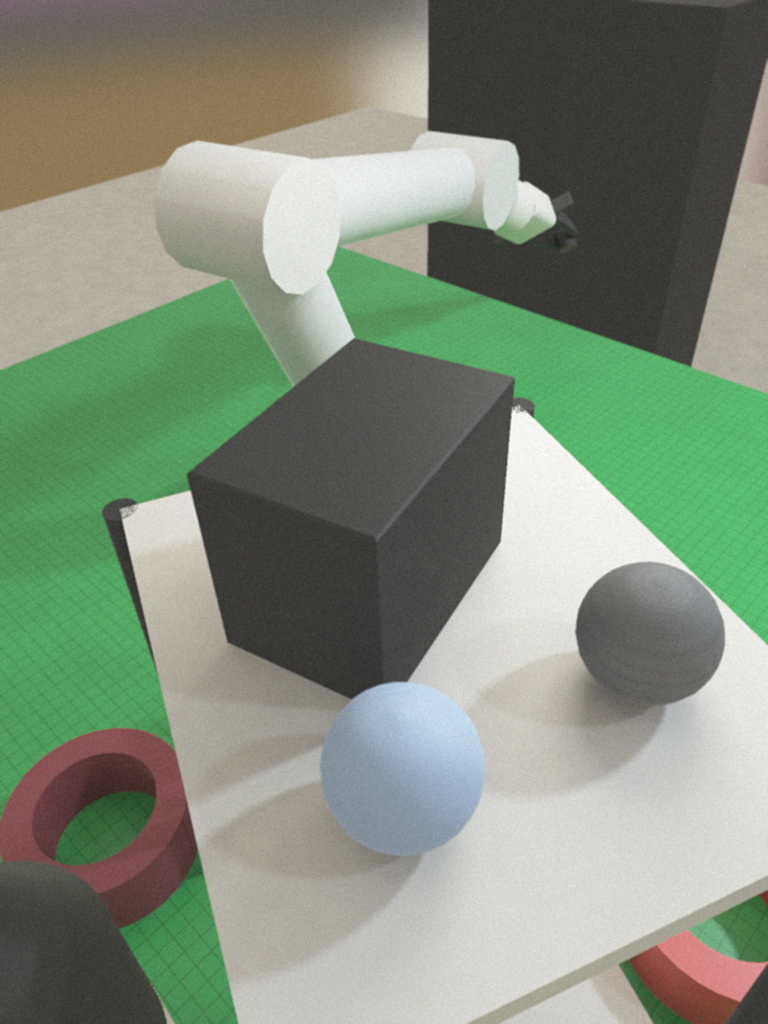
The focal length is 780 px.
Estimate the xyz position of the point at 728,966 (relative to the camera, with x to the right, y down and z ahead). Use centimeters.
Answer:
(18.0, 23.7, 40.8)

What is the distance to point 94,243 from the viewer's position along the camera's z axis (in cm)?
385.5

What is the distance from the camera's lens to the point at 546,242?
3.311ft

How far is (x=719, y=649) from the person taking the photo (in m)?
0.22

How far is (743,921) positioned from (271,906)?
394mm

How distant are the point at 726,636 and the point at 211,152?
16.09 inches

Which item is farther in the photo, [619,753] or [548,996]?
[619,753]

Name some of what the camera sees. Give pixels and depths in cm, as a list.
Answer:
- box (357,513): 20.2 cm

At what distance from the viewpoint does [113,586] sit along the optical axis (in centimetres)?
70.8

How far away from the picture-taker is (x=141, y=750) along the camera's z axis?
1.705 feet

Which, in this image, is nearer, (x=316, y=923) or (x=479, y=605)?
(x=316, y=923)

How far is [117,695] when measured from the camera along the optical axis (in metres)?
0.61

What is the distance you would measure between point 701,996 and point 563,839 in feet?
0.94

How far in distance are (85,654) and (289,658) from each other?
0.46 metres

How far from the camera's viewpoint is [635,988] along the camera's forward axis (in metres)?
0.44

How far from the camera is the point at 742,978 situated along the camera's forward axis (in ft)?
1.32

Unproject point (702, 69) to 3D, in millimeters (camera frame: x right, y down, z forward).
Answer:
(675, -938, 1655)

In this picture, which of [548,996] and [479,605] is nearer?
[548,996]
